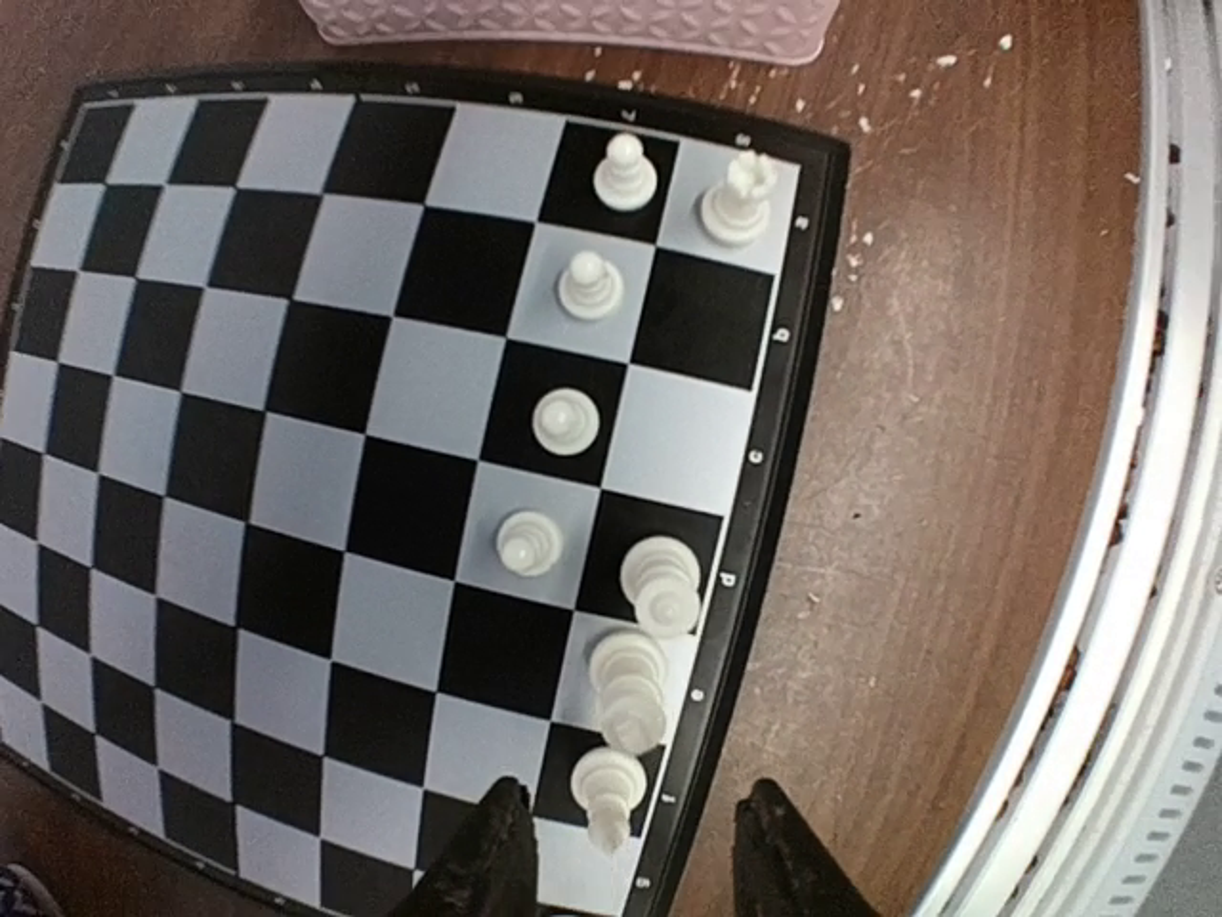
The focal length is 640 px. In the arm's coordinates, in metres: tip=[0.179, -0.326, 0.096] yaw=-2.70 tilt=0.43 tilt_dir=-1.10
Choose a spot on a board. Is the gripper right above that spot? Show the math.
Board: at (291, 329)
Where the gripper would land: (639, 690)
Error right in the image ≈ -0.095 m
Error up in the image ≈ 0.094 m
Image right, in the arm's axes = (cos(yaw), sin(yaw)) = (cos(-2.70), sin(-2.70)) = (-0.904, -0.427)
Image up, in the arm's axes = (-sin(yaw), cos(yaw)) = (0.427, -0.904)
Move = error right × image right + error up × image up = -0.095 × (-0.904, -0.427) + 0.094 × (0.427, -0.904) = (0.126, -0.044) m
New position = tip + move = (0.179, -0.326) + (0.126, -0.044) = (0.305, -0.370) m
Length of the move = √(0.126² + (-0.044)²) = 0.133 m
Lined up (within 0.02 m)? 0.133 ≥ 0.02, so no
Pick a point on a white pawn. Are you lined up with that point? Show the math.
White pawn: at (625, 176)
Where the gripper would land: (639, 690)
Error right in the image ≈ -0.004 m
Error up in the image ≈ 0.128 m
Image right, in the arm's axes = (cos(yaw), sin(yaw)) = (cos(-2.70), sin(-2.70)) = (-0.904, -0.427)
Image up, in the arm's axes = (-sin(yaw), cos(yaw)) = (0.427, -0.904)
Move = error right × image right + error up × image up = -0.004 × (-0.904, -0.427) + 0.128 × (0.427, -0.904) = (0.058, -0.114) m
New position = tip + move = (0.179, -0.326) + (0.058, -0.114) = (0.237, -0.440) m
Length of the move = √(0.058² + (-0.114)²) = 0.128 m
Lined up (within 0.02 m)? 0.128 ≥ 0.02, so no
